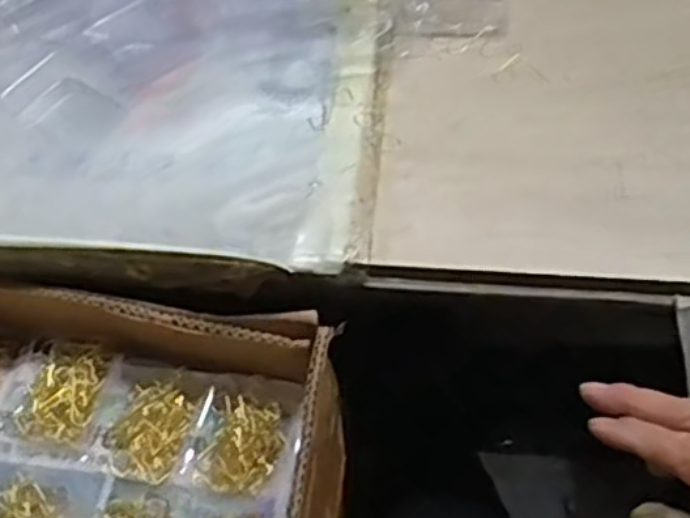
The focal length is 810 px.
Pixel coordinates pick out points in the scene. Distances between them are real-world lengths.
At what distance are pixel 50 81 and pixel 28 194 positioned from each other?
0.305 ft

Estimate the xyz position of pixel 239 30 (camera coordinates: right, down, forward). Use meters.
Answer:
(-0.078, -0.170, 0.600)

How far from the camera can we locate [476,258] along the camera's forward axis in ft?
1.61

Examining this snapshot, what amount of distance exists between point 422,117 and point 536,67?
91mm

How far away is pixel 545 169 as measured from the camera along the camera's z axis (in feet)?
1.74

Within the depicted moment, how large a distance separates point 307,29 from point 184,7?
0.305 feet

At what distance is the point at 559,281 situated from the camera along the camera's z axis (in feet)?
1.58

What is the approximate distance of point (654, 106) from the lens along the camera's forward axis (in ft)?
1.80

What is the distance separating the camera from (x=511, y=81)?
22.20 inches

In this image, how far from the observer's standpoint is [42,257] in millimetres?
511

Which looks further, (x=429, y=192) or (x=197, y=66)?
(x=197, y=66)

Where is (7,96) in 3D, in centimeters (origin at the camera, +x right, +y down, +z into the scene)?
(-23.5, -11.3, 55.9)

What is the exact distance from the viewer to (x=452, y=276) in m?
0.49

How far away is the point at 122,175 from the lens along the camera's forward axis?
52.8 centimetres

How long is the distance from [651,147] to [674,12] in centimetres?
13.5

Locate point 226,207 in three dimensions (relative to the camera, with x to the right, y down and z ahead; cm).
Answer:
(-7.5, -3.3, 51.4)

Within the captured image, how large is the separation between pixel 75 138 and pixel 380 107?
209 mm

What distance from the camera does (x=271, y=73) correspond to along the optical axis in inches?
22.68

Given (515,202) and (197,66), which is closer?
(515,202)

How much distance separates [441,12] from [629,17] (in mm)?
140

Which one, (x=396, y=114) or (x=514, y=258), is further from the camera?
(x=396, y=114)
